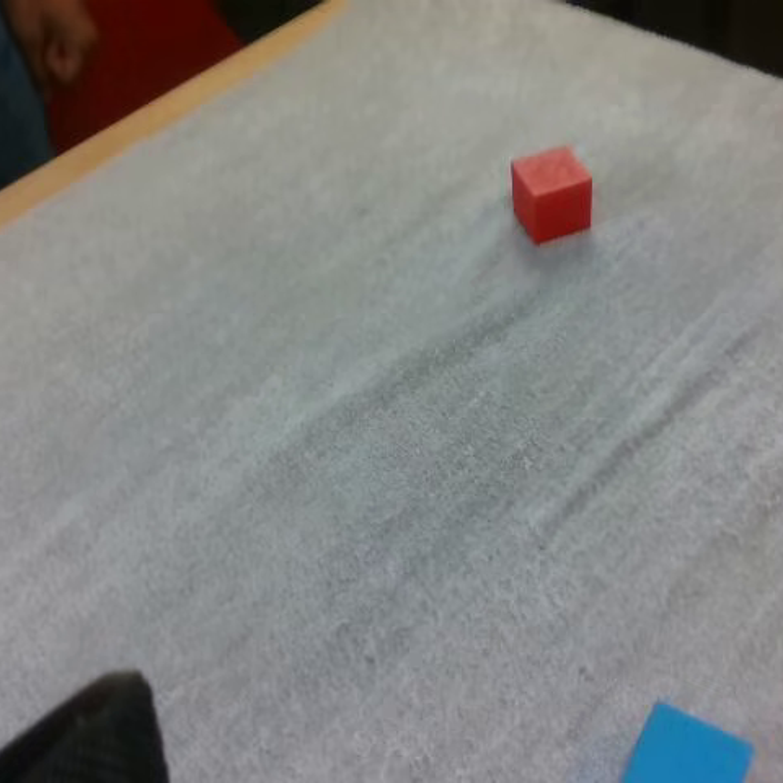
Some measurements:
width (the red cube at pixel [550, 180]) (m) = 0.044
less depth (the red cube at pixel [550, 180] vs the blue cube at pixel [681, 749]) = blue cube
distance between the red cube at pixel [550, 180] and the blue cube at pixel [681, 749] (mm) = 319
